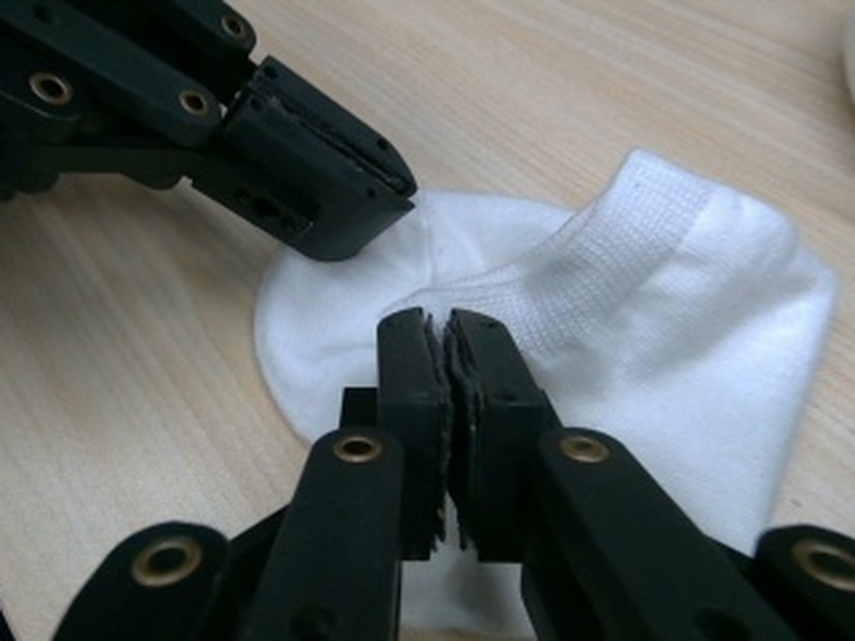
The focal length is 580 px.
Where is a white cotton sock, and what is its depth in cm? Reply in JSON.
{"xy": [661, 292], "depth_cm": 10.2}
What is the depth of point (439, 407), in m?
0.073
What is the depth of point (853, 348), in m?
0.118
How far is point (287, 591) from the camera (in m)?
0.047
